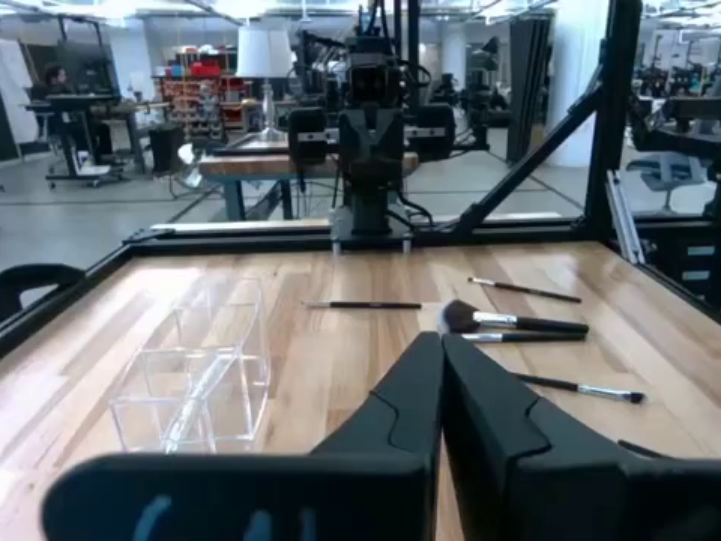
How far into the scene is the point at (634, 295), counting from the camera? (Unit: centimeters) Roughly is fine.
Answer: 55 cm
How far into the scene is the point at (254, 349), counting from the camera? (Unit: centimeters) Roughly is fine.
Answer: 48 cm
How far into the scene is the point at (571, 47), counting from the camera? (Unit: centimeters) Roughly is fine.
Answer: 386 cm
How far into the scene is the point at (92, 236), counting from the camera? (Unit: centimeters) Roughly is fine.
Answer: 371 cm
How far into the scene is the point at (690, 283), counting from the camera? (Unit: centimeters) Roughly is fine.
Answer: 76 cm
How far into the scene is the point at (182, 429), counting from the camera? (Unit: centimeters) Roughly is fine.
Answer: 38 cm
